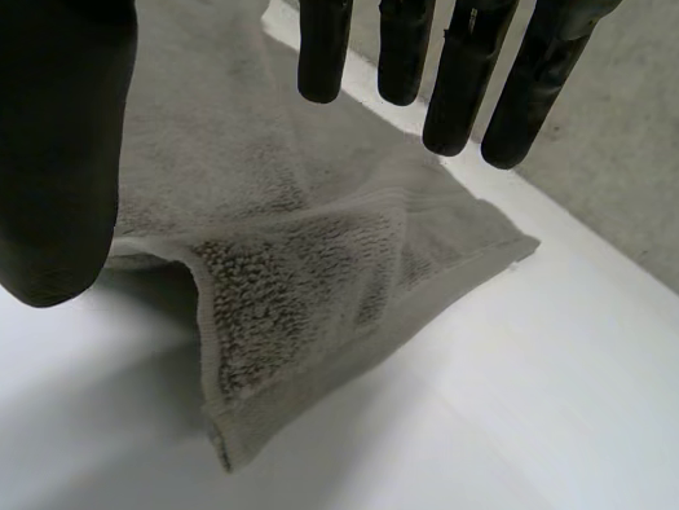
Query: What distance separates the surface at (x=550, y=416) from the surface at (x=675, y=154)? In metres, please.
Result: 0.510 m
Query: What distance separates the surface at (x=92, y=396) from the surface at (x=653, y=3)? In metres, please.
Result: 0.718 m
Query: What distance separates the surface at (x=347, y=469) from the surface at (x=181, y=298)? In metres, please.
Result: 0.090 m
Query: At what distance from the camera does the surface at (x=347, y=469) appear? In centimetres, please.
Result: 17.7 cm
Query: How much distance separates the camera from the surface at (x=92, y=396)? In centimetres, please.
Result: 15.4 cm
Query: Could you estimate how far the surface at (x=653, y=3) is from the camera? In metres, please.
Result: 0.604 m
